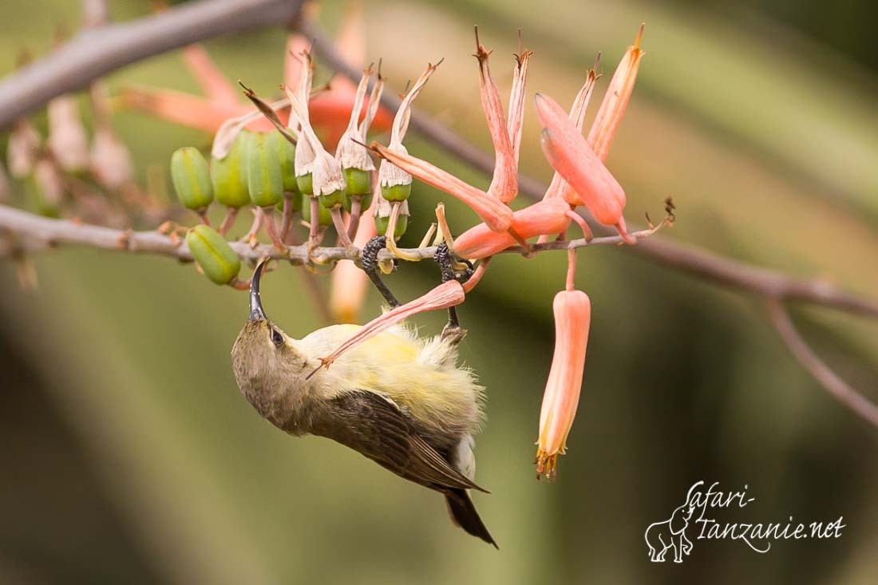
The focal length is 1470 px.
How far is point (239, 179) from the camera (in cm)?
35.9
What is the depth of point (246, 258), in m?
0.349
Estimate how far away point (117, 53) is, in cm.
45.7
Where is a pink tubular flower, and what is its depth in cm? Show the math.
Position in the image: (563, 377)
Edge pixels: (546, 478), (578, 291)
Apparent span = √((578 - 546)² + (478 - 291)²) = 190 px
Real span ≈ 4.1 cm
Depth = focal length · real span / apparent span = 1470 · 4.1 / 190 = 31.7 cm
